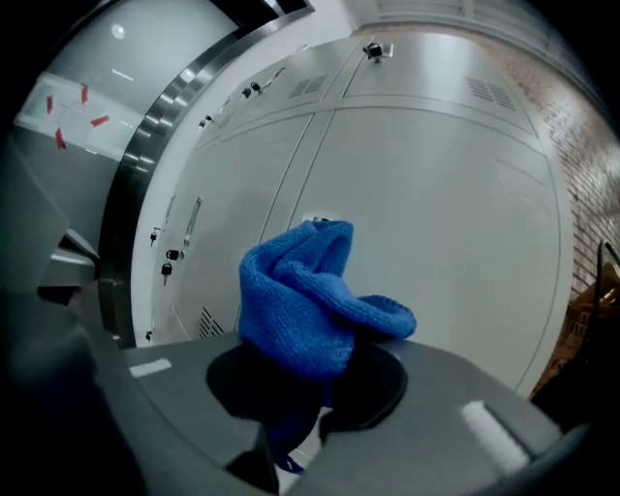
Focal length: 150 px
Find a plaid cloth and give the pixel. plaid cloth not found
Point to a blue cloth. <310, 291>
